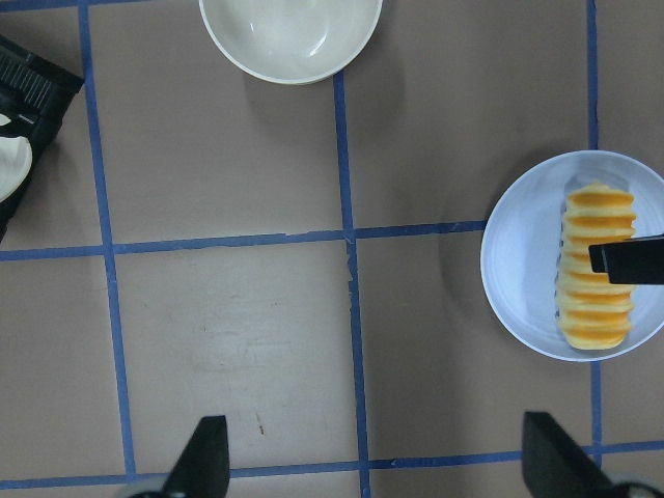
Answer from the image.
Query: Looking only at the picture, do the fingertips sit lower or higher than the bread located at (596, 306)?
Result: lower
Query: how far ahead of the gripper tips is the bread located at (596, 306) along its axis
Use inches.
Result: 11.1 in
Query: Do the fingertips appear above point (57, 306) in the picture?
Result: no
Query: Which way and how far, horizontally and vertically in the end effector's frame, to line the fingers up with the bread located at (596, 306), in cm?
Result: 22.5 cm to the right and 2.5 cm down
